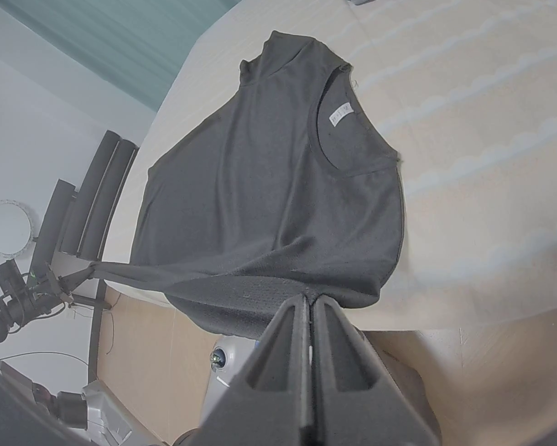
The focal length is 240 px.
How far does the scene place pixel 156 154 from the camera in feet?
2.329

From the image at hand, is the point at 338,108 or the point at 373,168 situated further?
the point at 338,108

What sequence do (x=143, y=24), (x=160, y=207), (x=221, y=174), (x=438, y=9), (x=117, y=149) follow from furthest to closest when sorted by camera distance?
(x=117, y=149)
(x=143, y=24)
(x=160, y=207)
(x=221, y=174)
(x=438, y=9)

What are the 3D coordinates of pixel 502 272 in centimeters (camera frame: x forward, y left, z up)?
(12.4, -15.4, -4.3)

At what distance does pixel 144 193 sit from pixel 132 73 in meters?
2.093

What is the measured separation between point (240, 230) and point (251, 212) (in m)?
0.028

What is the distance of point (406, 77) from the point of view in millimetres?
208

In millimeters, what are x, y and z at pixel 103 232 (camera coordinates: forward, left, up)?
(1932, 1592, -144)

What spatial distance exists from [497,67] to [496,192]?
0.136 metres

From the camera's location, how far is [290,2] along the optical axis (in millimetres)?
487

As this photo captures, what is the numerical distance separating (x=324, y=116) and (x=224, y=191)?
0.190m

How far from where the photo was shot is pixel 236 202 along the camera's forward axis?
33.7 centimetres

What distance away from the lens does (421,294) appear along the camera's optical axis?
16.3cm

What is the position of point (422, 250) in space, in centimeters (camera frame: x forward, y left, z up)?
(16.6, -11.1, -2.5)

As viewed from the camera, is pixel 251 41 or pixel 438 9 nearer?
pixel 438 9

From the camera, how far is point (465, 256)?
0.143 metres

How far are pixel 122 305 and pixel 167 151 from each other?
68.41 inches

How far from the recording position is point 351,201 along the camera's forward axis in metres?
0.216

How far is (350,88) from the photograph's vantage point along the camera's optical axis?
25.4 cm

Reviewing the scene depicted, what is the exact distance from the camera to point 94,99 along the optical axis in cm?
182.8

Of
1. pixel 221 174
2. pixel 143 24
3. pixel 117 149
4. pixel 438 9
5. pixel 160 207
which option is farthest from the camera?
pixel 117 149

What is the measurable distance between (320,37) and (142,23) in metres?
1.956

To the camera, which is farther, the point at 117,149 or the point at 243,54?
the point at 117,149
